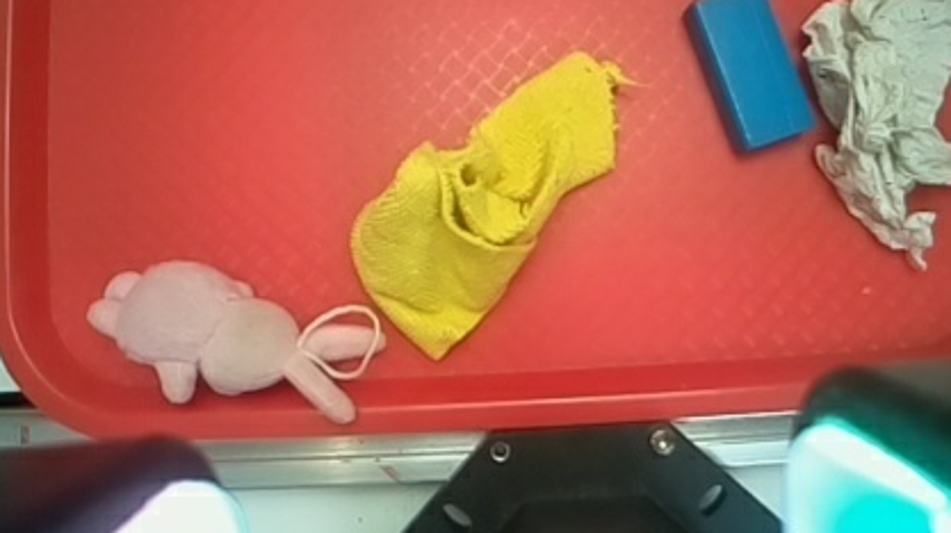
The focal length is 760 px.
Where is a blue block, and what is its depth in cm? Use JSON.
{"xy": [749, 67], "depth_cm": 29.9}
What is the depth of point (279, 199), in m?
0.301
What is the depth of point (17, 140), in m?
0.291
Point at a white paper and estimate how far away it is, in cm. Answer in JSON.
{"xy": [897, 89], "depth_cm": 29.8}
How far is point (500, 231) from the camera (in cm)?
28.4
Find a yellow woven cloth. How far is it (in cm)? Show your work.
Location: (482, 208)
Edges: (383, 312), (597, 60)
Size in pixels = √((597 − 383)² + (312 − 60)²) = 331 px
Actual size ≈ 12.9 cm
Distance from the camera = focal length × actual size ÷ size in pixels = 760 × 12.9 ÷ 331 = 29.6 cm
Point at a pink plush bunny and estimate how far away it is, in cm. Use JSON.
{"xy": [208, 329], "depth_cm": 27.5}
